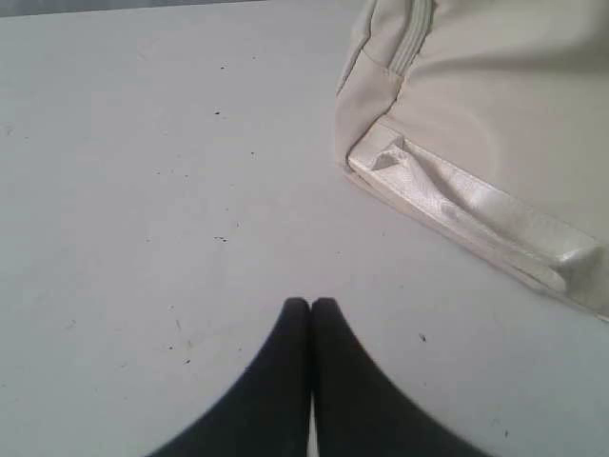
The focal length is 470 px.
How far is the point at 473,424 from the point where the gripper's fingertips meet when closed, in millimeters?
147

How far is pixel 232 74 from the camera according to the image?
50.1 centimetres

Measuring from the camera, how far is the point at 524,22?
0.27 meters

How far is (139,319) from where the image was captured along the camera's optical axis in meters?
0.27

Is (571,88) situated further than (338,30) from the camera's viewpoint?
No

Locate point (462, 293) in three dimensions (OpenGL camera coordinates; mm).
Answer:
(94, -51, -278)

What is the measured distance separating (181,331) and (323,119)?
237 mm

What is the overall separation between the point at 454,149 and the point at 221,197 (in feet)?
0.56

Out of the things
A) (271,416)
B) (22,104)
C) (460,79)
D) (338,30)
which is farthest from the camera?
(338,30)

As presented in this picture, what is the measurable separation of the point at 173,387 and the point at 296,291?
0.09 metres

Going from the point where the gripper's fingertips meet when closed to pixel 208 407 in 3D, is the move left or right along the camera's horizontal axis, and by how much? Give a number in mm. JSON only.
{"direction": "left", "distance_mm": 48}

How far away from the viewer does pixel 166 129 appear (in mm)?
425

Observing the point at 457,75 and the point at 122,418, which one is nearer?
the point at 122,418

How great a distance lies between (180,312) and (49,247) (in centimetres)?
11.4

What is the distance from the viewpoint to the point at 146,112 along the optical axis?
0.45m

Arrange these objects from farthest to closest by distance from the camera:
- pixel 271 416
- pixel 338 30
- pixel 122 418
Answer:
pixel 338 30 → pixel 122 418 → pixel 271 416

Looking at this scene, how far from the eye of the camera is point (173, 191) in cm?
35.9

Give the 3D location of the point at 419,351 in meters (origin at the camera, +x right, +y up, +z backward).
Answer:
(0.062, -0.077, -0.252)

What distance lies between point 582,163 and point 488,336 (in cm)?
10.7

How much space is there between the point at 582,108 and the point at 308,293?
0.609 feet

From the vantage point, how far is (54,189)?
36.5cm

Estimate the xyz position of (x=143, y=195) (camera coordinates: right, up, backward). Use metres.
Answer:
(-0.121, 0.009, -0.357)

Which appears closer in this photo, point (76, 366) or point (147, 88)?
point (76, 366)

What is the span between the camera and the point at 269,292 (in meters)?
0.28

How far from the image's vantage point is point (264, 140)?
1.335 ft

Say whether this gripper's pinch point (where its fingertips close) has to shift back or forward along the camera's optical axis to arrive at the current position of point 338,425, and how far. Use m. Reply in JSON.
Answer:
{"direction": "back", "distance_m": 0.053}

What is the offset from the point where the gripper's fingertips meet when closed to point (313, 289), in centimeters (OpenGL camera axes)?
(0.5, -1.8, -16.4)
